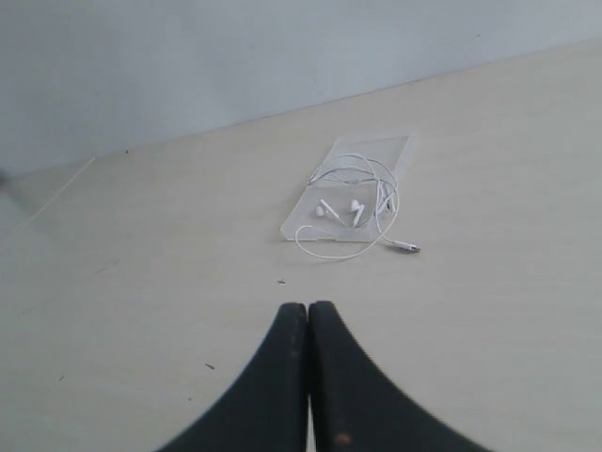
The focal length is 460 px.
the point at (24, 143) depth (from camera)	1126 mm
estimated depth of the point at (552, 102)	518 mm
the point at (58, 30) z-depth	833 mm
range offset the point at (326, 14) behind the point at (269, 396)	581 mm
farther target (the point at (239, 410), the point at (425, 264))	the point at (425, 264)
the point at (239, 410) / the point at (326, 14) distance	660 mm
